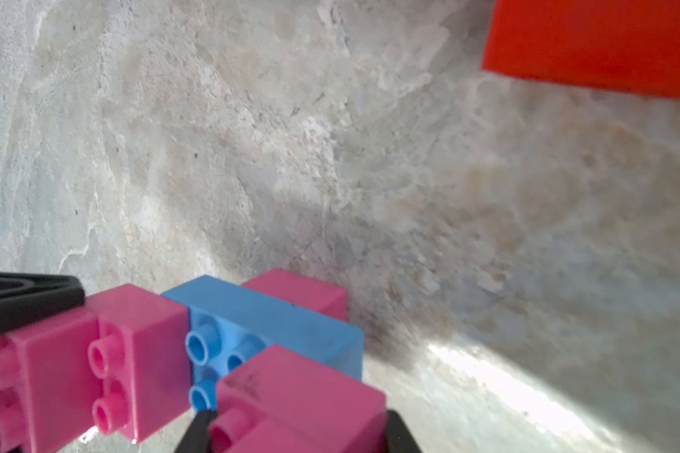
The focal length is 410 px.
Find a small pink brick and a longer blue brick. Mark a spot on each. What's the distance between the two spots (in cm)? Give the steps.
Small pink brick: at (323, 298), depth ≈ 12.8 cm
Longer blue brick: at (241, 321), depth ≈ 11.3 cm
Offset in the image plane ≈ 2.3 cm
Depth offset = 12.8 - 11.3 = 1.5 cm
Distance = √(offset in the image plane² + depth offset²) = √(2.3² + 1.5²) = 2.7 cm
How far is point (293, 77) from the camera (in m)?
0.134
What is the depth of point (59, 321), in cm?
11.2
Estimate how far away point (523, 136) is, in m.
0.097
